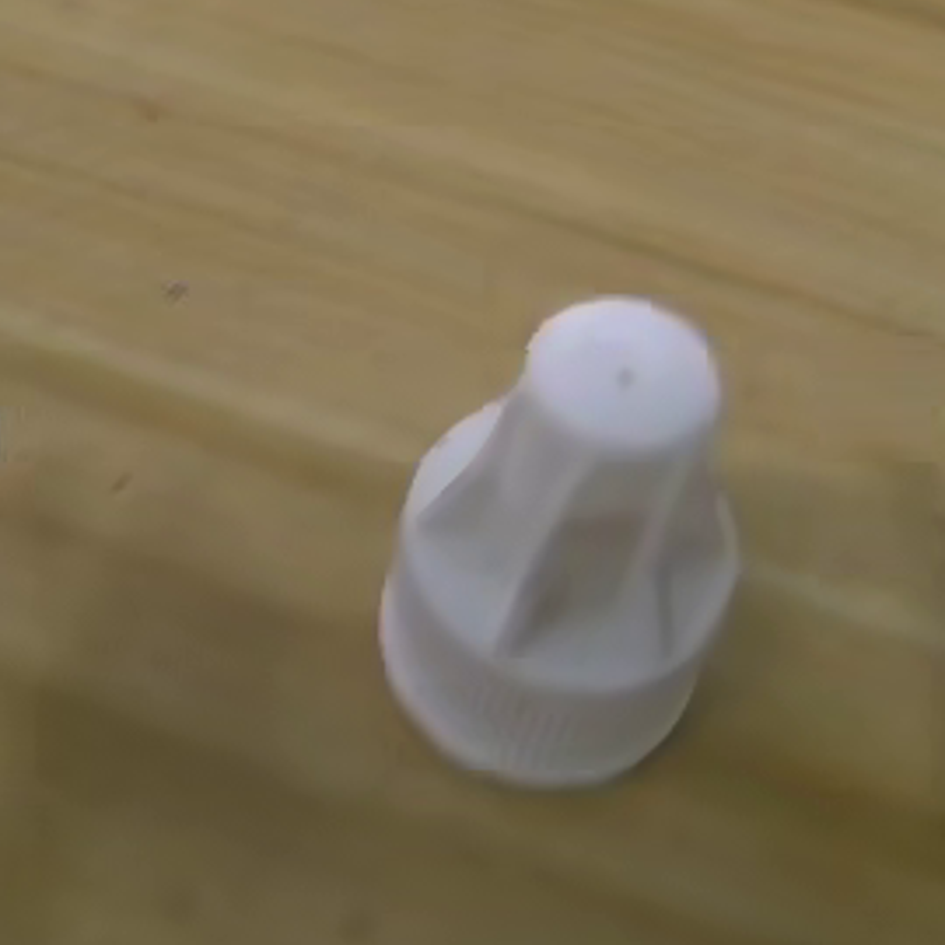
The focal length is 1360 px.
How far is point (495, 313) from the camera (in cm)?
13.7
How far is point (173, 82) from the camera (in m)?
0.157
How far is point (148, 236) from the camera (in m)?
0.140
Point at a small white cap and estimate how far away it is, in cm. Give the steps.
Position in the image: (572, 544)
Edge pixels: (415, 480), (730, 598)
Apparent size = √((730 - 415)² + (598 - 480)²) = 336 px
Actual size ≈ 2.4 cm
Distance from the camera = focal length × actual size / apparent size = 1360 × 2.4 / 336 = 9.7 cm
